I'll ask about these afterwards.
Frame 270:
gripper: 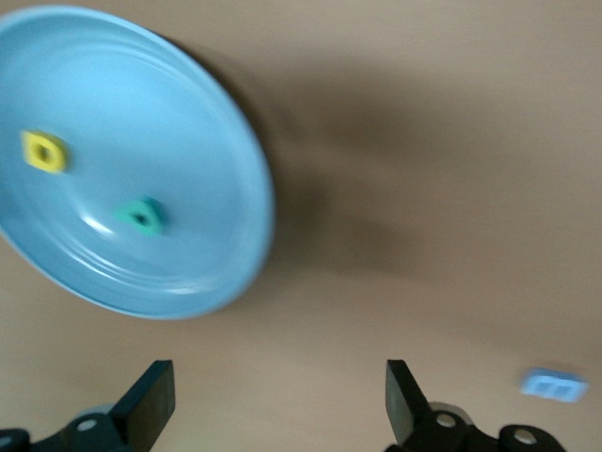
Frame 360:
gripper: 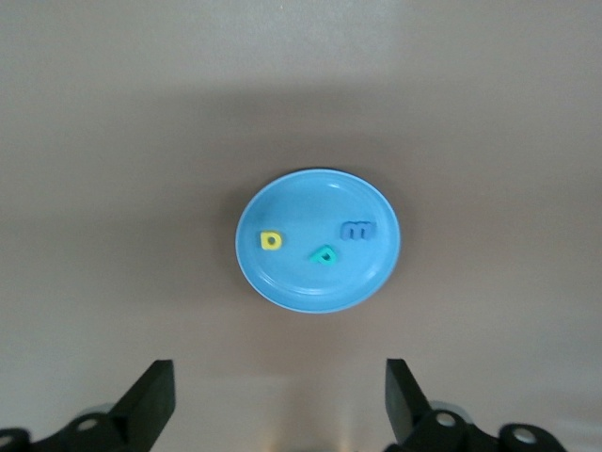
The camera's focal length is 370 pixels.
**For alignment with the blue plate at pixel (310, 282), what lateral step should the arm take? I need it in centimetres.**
right 1.9

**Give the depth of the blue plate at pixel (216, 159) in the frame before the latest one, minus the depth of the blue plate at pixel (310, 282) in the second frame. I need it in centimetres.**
-26.2

